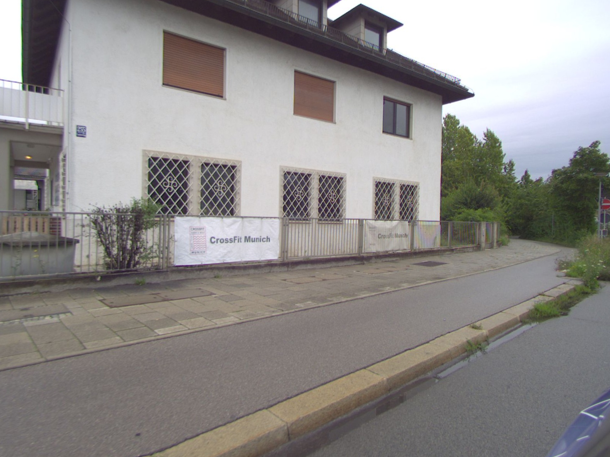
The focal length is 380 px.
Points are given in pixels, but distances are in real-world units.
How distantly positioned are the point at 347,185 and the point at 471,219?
6043 mm

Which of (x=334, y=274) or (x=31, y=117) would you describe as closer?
(x=334, y=274)

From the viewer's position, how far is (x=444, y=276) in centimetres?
897

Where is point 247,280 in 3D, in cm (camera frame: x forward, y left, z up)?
(737, 111, -97)

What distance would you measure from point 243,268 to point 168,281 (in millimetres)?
1681

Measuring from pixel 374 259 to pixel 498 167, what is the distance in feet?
153

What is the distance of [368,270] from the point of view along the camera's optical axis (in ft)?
30.6

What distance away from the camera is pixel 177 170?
10024 millimetres

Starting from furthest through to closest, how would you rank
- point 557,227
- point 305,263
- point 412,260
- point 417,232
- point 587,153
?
point 557,227 > point 587,153 > point 417,232 > point 412,260 > point 305,263

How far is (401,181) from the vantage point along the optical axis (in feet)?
49.7

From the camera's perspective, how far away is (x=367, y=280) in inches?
313

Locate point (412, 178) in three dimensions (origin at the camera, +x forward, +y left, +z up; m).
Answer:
(15.64, -4.31, 1.92)

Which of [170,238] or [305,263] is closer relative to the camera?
[170,238]

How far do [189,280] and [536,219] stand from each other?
5747cm

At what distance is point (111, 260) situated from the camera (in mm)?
6405

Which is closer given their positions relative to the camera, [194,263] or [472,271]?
[194,263]

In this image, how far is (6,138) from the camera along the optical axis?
914 centimetres

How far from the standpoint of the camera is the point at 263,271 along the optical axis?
329 inches

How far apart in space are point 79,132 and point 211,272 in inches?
175

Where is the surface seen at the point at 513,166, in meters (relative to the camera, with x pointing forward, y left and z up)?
(54.14, -28.53, 8.26)

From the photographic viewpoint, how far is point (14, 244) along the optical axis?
5514 millimetres

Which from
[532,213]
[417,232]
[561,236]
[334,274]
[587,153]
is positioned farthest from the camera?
[532,213]

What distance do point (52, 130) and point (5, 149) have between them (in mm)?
2367
